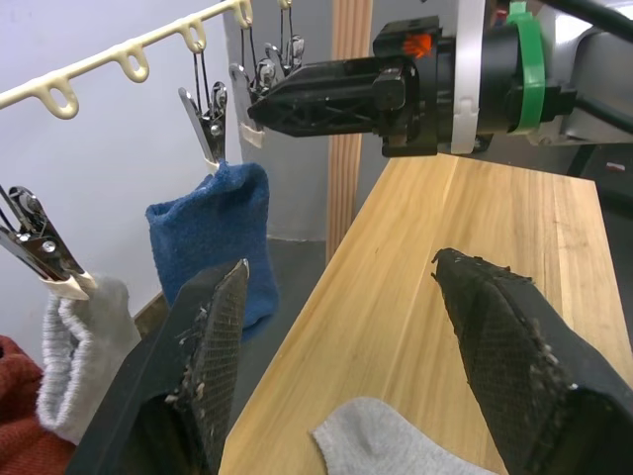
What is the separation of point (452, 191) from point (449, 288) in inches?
18.07

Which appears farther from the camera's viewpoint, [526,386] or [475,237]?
[475,237]

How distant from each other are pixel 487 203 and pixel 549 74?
0.36 metres

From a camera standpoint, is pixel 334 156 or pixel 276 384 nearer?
pixel 276 384

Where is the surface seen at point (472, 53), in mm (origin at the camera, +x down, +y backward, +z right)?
(-75, -159, 65)

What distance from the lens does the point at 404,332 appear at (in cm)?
36.0

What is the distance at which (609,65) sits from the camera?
15.0 centimetres

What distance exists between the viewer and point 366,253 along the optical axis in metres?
0.44

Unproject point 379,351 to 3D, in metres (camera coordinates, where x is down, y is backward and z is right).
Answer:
(0.102, -0.345, 0.057)

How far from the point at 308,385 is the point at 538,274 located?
26.7 cm

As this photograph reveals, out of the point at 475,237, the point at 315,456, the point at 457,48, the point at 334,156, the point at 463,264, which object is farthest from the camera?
the point at 334,156

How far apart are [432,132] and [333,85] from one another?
0.166 ft

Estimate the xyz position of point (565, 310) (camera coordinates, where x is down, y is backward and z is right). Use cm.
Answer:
(7.0, -36.8, 24.0)

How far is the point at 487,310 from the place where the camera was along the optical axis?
77 mm

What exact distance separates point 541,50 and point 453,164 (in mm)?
440

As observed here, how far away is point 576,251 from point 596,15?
1.188 feet

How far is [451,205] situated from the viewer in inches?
19.61

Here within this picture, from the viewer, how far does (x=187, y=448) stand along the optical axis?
0.06 meters

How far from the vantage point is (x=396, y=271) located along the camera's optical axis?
16.43 inches

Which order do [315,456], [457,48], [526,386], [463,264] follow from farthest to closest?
[315,456]
[457,48]
[463,264]
[526,386]

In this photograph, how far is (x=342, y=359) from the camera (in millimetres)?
339

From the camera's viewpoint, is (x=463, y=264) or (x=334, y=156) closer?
(x=463, y=264)

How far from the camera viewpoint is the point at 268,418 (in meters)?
0.30
